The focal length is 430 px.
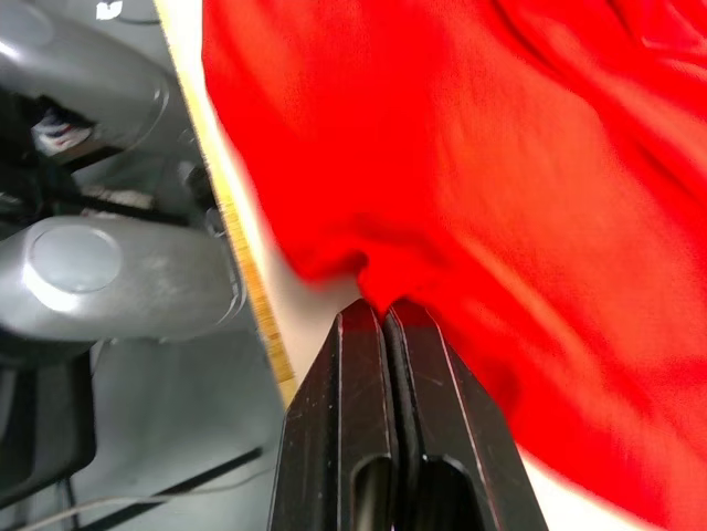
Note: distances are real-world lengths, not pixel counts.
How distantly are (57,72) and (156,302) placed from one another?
0.24 m

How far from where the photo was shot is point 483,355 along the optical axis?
91 millimetres

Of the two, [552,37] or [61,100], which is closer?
[552,37]

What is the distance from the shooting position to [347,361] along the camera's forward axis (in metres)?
0.07

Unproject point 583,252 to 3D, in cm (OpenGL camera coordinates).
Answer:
(5.5, 0.2, -10.1)

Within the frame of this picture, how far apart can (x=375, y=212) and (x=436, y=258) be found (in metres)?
0.02

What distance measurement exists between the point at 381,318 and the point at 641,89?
0.10 metres

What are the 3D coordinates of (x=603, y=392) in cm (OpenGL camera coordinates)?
(5.5, -2.8, -9.3)

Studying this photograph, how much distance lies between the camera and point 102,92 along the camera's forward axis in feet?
1.36

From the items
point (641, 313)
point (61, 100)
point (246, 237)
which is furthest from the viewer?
point (61, 100)

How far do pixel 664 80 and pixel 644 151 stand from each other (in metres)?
0.03

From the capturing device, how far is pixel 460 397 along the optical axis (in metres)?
0.07

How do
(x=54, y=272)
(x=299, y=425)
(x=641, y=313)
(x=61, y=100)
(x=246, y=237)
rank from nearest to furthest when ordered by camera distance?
(x=299, y=425), (x=641, y=313), (x=246, y=237), (x=54, y=272), (x=61, y=100)

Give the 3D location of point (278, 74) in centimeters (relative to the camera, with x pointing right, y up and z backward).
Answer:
(-2.2, 5.5, -12.5)

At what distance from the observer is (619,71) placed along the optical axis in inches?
4.76

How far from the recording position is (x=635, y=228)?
0.10 meters

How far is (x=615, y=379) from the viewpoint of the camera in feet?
0.31

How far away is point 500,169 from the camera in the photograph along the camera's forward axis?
105 mm

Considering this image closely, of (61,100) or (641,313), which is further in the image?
(61,100)

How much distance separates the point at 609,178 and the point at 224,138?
11.1 centimetres

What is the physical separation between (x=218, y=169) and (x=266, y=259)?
36mm

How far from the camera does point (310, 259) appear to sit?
11.1cm

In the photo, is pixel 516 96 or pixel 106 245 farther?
pixel 106 245
